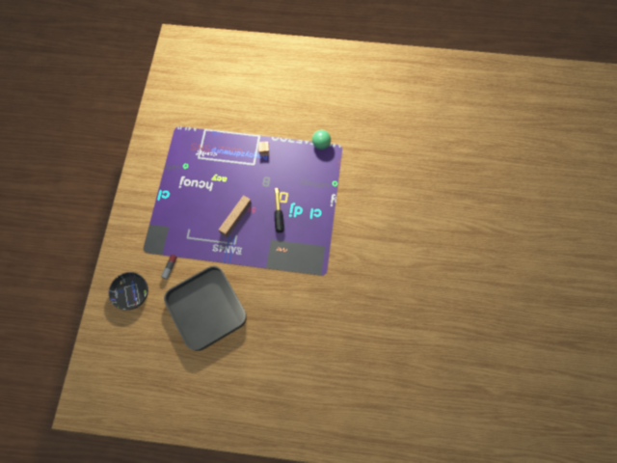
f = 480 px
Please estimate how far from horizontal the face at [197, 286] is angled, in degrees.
0

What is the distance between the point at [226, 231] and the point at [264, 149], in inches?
8

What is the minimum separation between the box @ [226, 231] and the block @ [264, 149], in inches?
4

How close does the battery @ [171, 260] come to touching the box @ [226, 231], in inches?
4

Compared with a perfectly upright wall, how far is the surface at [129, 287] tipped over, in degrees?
90

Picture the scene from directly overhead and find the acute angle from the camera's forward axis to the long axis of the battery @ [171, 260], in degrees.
21

